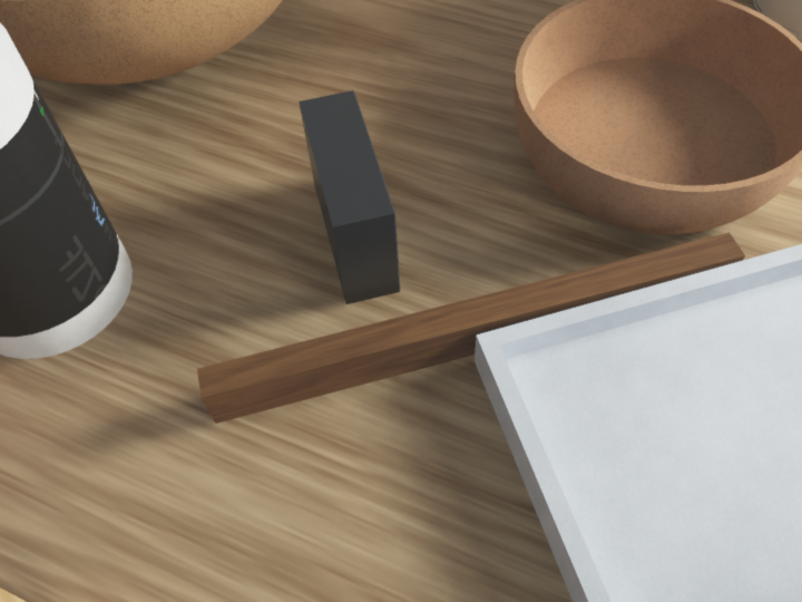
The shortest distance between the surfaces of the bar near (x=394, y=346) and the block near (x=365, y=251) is 0.023 m.
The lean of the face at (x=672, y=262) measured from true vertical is 90°.
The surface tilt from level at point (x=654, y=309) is 90°.
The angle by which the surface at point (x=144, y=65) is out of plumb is 31°.
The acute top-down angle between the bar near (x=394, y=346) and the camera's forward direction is 77°.
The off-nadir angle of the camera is 34°.
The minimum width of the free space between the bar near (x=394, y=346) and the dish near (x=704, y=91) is 0.008 m.
